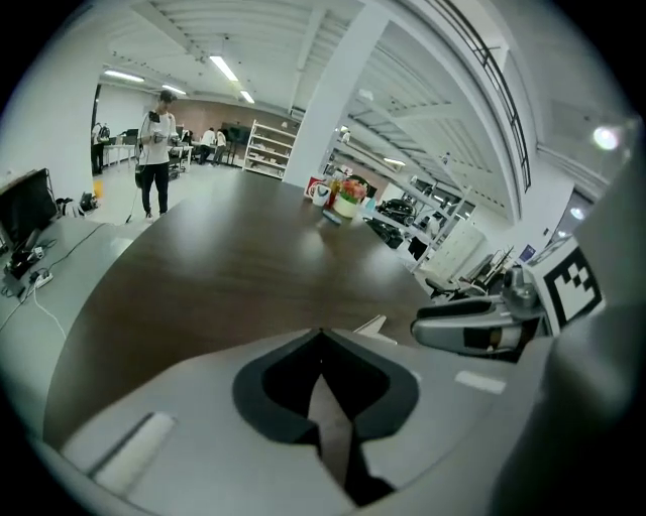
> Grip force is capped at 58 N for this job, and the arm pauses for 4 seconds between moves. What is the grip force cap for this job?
The grip force is capped at 58 N.
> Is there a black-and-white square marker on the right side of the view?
Yes, a black-and-white square marker is visible on the right.
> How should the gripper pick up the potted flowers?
Grip the pot gently around its sides and keep it upright, without squeezing the flowers.
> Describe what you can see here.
A wide fisheye view looks over a dark tabletop in a bright, white-walled workspace with high ceilings. Some small items sit at the far end of the table, with shelves, desks and office chairs beyond it. A few people are standing in the background.
> Estimate depth: the point at <372, 326>. Measure in cm.
26.1 cm
